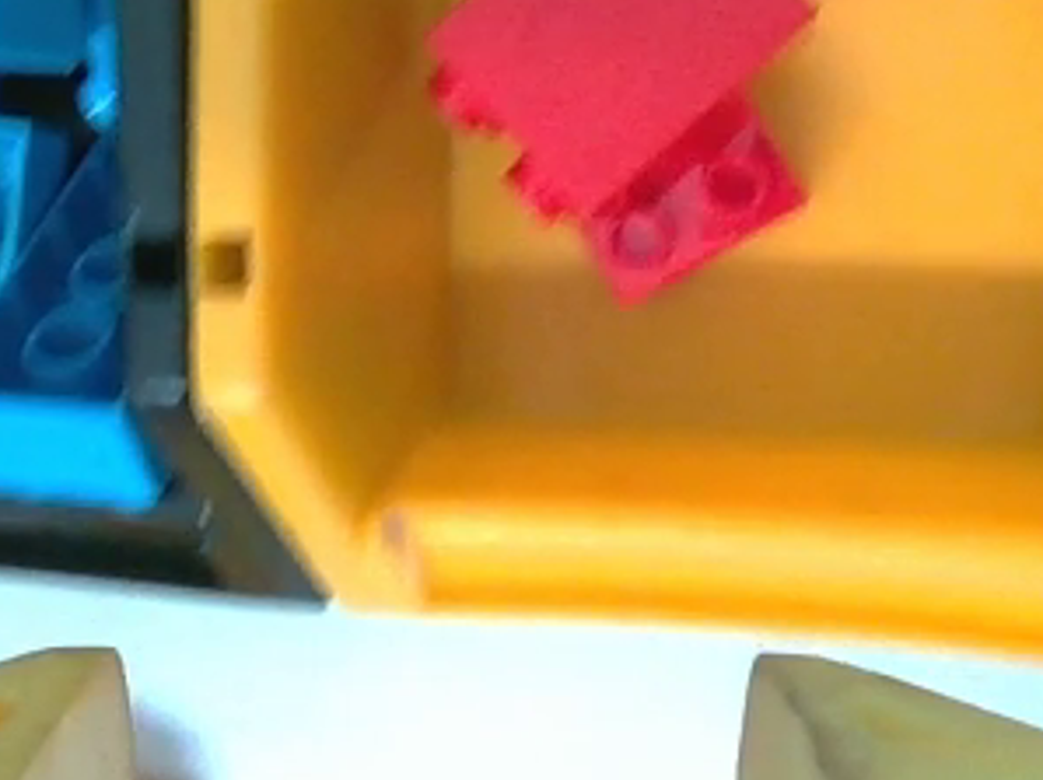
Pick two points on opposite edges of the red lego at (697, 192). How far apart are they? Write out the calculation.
True span ~ 3.1 cm
Edges: (593, 255), (773, 147)
Span in pixels = sqrt((773 - 593)**2 + (255 - 147)**2) = 210 px
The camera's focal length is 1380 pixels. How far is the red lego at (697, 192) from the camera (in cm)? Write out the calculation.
Distance from the camera = focal length * true span / span in pixels = 1380 * 3.1 / 210 = 20.4 cm
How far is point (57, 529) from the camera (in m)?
0.214
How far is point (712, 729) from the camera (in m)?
0.226
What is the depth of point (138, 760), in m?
0.257
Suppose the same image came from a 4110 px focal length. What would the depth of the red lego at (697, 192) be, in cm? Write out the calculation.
Distance from the camera = focal length * true span / span in pixels = 4110 * 3.1 / 210 = 60.7 cm
